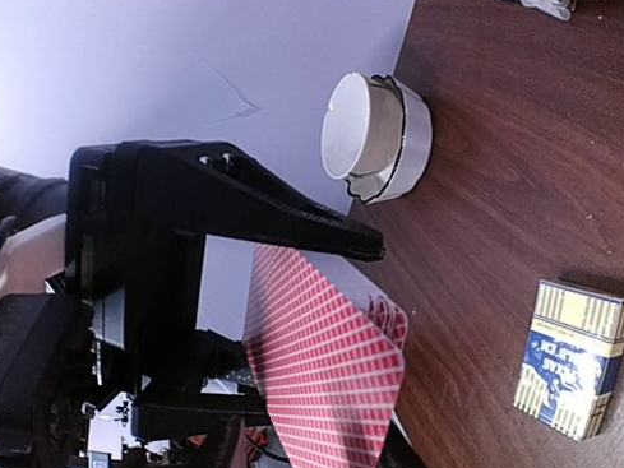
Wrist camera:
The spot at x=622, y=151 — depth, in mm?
Roughly 222 millimetres.

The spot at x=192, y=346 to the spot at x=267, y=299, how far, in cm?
About 5.7 centimetres.

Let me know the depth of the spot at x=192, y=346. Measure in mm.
Somewhere near 185 millimetres.

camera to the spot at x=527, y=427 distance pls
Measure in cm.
27.1 centimetres from the camera.

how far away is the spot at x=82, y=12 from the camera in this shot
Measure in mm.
I'd estimate 420 millimetres.

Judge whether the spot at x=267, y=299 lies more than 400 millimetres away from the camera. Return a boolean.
False

